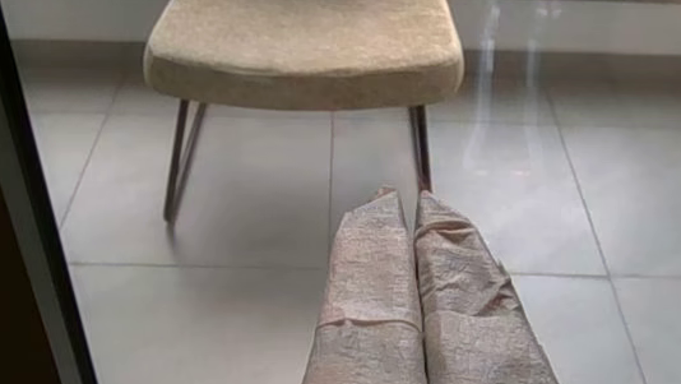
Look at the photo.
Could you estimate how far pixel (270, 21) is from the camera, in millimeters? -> 1604 millimeters
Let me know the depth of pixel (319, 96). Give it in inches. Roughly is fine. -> 58 inches
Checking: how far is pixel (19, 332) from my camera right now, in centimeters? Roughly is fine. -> 80 centimeters
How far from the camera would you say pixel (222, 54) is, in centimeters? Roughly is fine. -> 150 centimeters
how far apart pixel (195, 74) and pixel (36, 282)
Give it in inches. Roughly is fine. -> 29 inches
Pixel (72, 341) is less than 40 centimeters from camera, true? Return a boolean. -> false
